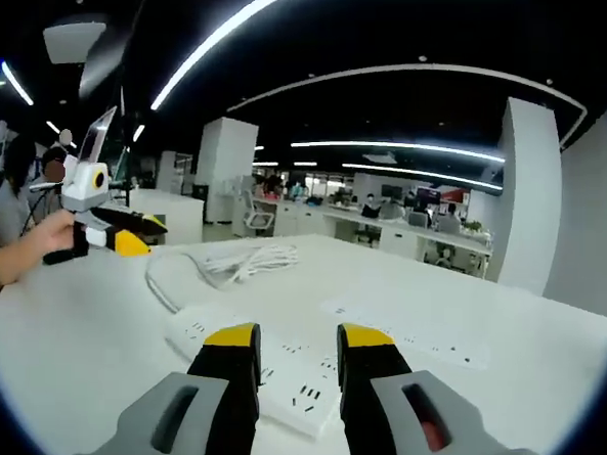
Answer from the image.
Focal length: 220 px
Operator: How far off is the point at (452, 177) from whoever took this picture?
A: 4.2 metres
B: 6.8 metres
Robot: A
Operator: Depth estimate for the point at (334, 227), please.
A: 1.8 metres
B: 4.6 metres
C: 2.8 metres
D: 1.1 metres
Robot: C
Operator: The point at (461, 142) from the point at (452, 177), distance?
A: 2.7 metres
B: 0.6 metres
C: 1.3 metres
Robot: C
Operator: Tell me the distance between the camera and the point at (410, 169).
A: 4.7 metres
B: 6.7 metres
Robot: A
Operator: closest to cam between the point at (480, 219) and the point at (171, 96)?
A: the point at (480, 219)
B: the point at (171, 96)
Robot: B
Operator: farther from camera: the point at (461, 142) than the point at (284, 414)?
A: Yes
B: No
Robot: A
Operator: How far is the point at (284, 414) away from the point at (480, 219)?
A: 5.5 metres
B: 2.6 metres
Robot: A
